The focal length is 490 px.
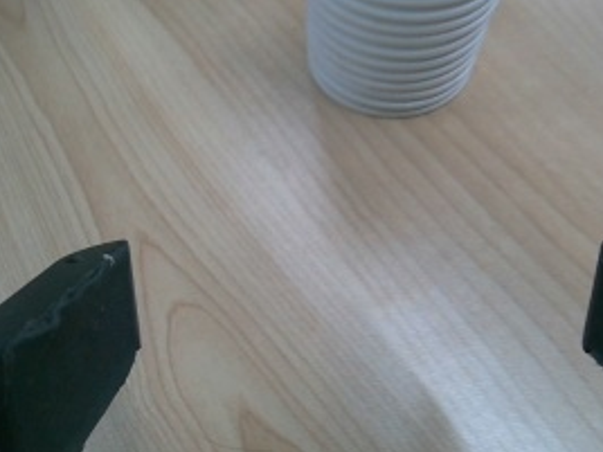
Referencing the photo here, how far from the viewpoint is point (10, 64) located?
8.77 inches

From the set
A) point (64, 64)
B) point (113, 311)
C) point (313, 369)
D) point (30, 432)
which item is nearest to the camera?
point (30, 432)

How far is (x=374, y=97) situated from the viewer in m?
0.19

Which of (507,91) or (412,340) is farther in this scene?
(507,91)

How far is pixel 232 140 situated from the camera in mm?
197

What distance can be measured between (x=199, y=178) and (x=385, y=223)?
0.239ft

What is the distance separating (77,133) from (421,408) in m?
0.17

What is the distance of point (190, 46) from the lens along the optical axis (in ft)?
0.73

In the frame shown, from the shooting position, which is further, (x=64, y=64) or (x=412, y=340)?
(x=64, y=64)

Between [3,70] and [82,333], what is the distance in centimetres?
19.7

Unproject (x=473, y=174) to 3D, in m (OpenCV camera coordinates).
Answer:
(0.066, -0.020, 0.185)

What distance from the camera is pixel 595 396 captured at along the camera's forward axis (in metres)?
0.14

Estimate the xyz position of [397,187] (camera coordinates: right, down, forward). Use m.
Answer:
(0.036, -0.014, 0.183)

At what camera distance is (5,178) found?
0.630 feet

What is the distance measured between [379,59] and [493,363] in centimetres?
11.0

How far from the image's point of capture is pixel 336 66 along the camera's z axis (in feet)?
0.62

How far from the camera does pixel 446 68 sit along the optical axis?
0.598ft

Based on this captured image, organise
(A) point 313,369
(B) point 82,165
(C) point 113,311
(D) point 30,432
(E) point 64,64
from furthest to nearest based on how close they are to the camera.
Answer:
(E) point 64,64 > (B) point 82,165 > (A) point 313,369 > (C) point 113,311 > (D) point 30,432

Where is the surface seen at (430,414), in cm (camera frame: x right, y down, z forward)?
(3.9, 5.7, 14.4)

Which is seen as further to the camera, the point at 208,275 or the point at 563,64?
the point at 563,64

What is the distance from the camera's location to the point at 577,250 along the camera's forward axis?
168 millimetres

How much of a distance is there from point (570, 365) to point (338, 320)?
74 millimetres

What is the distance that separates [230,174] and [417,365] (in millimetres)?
97
